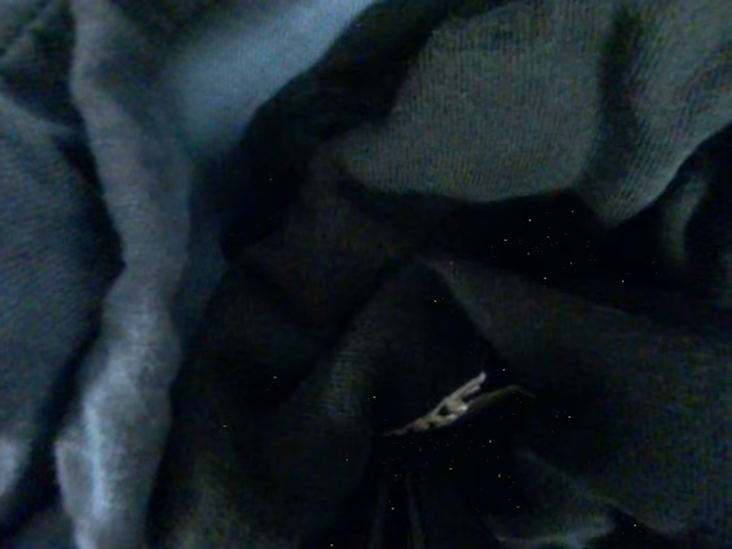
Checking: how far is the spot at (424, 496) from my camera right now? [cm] Close to 6.5 cm.
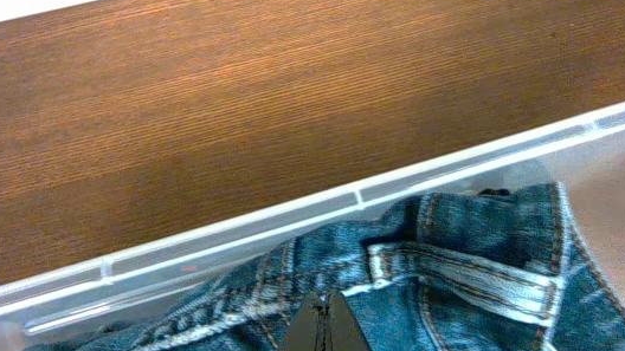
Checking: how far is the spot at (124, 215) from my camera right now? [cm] Close to 26.7 cm.
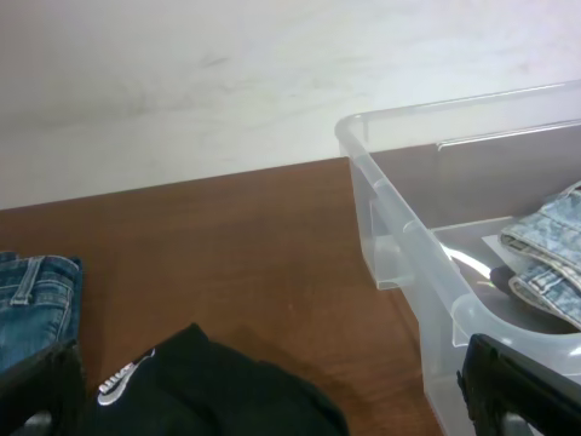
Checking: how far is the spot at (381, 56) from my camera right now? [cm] Close to 56.9 cm.
